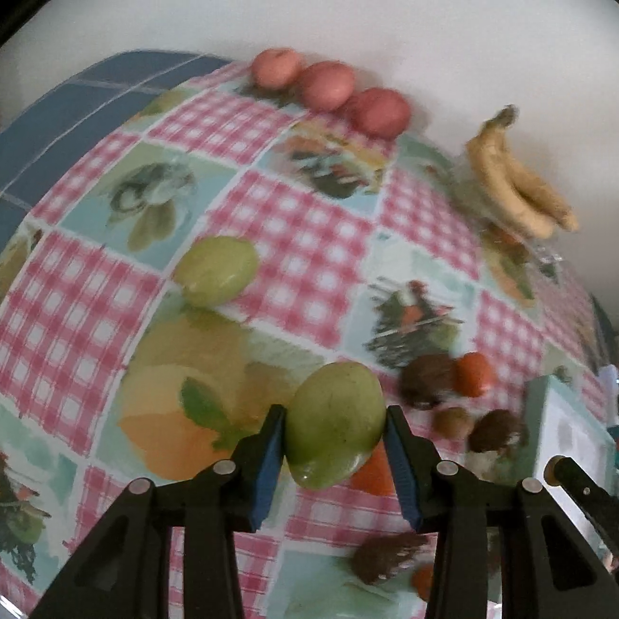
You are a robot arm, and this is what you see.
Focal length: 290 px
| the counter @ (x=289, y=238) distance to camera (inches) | 8 |
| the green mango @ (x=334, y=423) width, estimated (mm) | 38 |
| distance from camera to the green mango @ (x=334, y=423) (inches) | 4 |
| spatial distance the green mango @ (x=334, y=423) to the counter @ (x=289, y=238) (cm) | 15 |
